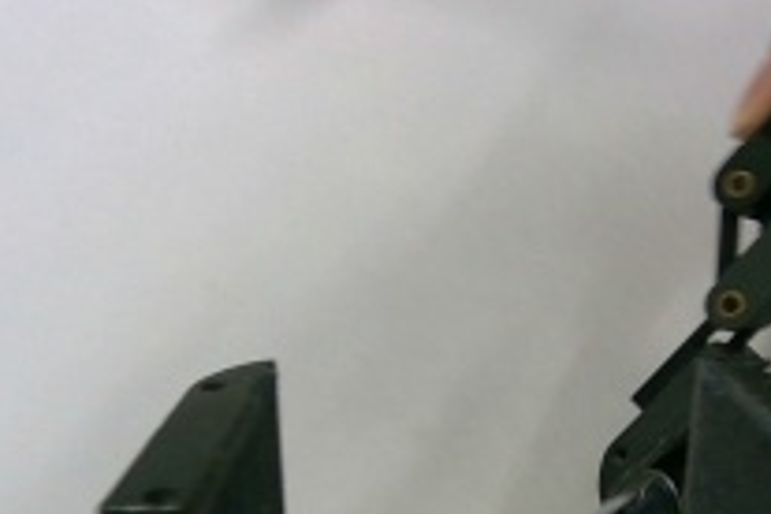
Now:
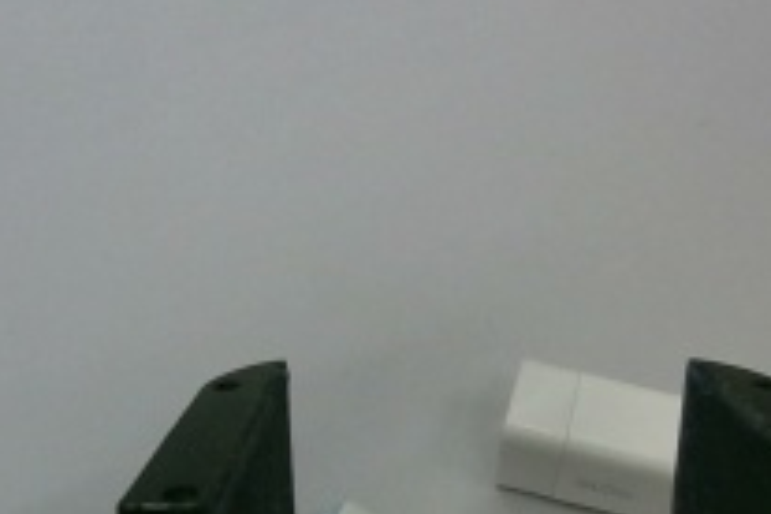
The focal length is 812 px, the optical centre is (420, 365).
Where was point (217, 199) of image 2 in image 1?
out of view
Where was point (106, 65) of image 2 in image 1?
out of view
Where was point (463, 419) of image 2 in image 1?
out of view
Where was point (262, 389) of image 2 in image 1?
on the gripper
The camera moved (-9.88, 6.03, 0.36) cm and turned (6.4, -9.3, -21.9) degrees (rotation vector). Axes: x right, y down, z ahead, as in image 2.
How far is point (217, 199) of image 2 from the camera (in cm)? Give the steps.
Match in image 1: out of view, so can't triangulate
Depth by eye: about 21.4 cm
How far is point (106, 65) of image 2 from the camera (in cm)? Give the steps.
Match in image 1: out of view, so can't triangulate
Depth by eye: about 25.0 cm
